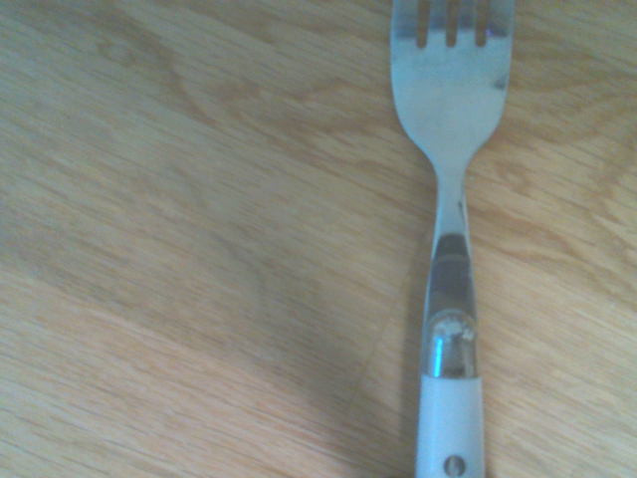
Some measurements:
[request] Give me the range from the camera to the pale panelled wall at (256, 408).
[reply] not in frame
[request] For this image, determine the depth of the fork at (451, 419).
[reply] ~5.1 in
[request] How far back from the lens is pixel (259, 40)?
[reply] ~5.5 in
